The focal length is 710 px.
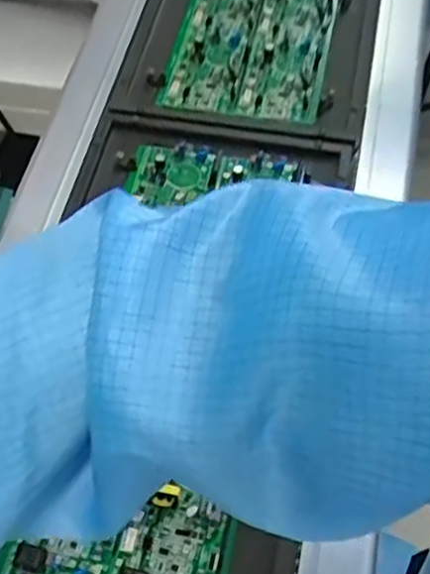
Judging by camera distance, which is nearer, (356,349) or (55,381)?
(356,349)

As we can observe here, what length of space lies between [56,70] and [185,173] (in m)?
0.417

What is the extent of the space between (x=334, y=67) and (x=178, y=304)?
51.3 centimetres

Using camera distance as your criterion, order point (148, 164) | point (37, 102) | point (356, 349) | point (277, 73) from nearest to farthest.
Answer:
point (356, 349) < point (148, 164) < point (277, 73) < point (37, 102)

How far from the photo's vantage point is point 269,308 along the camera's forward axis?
0.781ft

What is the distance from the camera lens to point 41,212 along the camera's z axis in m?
0.613

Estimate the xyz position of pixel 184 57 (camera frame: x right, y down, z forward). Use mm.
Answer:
(-31, -219, 731)

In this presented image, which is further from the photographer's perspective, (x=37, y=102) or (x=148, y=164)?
(x=37, y=102)

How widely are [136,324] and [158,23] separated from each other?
561 mm

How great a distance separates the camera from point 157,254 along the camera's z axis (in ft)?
0.857

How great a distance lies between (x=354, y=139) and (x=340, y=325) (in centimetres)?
46.8

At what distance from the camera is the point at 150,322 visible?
0.841ft

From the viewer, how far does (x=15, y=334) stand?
0.261 meters

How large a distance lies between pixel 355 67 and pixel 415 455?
1.834 feet

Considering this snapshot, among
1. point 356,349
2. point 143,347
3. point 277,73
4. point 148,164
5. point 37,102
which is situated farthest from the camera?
point 37,102

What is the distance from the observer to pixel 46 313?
0.263 m

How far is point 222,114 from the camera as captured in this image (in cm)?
69.2

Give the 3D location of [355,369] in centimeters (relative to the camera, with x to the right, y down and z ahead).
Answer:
(4.4, 2.6, 22.5)

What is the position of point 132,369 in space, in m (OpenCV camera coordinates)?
(-0.030, 0.030, 0.252)

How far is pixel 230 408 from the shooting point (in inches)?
9.44

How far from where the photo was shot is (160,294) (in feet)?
0.850

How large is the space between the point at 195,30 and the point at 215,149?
0.536 feet
